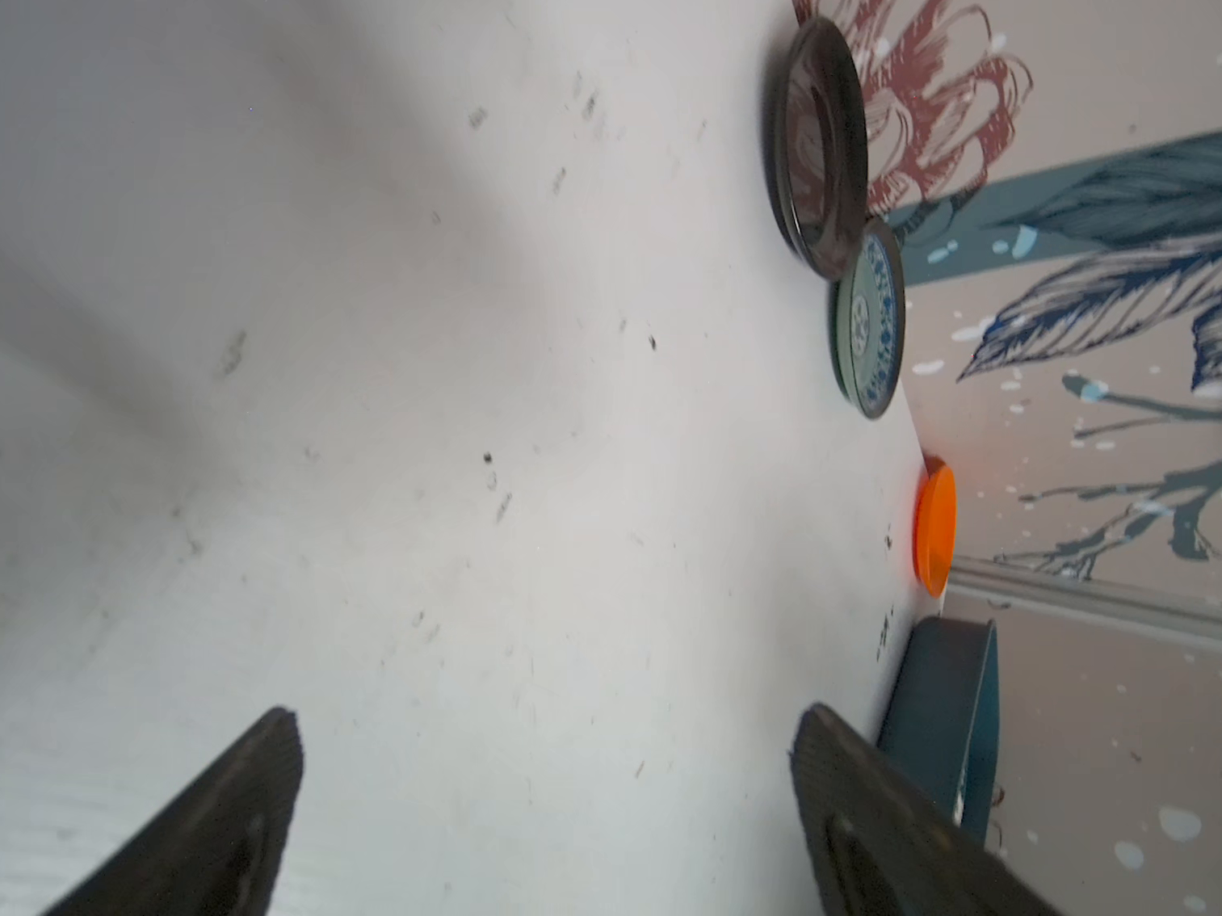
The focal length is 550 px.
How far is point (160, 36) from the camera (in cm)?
11.9
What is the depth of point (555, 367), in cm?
21.1
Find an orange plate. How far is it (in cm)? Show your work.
Location: (938, 493)
Edges: (931, 594), (939, 459)
Span in pixels = sqrt((939 - 931)**2 + (594 - 459)**2) = 135 px
Physical span ~ 15.5 cm
Distance from the camera = focal length * physical span / span in pixels = 550 * 15.5 / 135 = 63.1 cm
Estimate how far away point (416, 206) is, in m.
0.166
